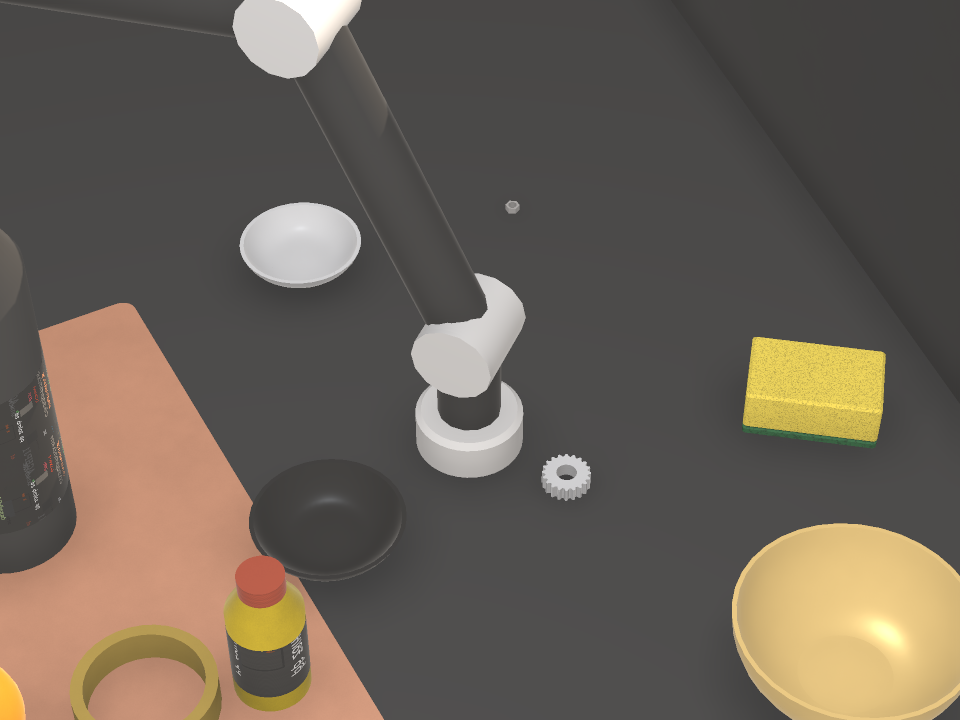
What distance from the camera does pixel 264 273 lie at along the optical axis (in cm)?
156.8

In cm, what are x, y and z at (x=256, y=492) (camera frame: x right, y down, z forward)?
(-15.4, 9.1, 142.4)

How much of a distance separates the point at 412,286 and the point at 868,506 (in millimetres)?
350

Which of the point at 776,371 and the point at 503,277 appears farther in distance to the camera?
the point at 503,277

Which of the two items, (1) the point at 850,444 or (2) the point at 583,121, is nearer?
(1) the point at 850,444

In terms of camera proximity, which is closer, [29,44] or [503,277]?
[503,277]

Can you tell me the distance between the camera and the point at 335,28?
48.66 inches

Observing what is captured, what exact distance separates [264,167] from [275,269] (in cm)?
12.7

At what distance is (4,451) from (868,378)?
0.591 meters

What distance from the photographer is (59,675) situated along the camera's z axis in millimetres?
1315

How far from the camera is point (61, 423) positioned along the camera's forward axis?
147.0 cm

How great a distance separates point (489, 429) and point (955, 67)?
39.4 cm

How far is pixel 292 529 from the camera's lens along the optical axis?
1395 mm

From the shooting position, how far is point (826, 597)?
1340mm

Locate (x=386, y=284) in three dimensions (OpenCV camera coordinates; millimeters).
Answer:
(-71, -57, 1573)

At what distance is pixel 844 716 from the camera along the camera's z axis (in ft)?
4.003

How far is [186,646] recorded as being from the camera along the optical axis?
130.4 centimetres
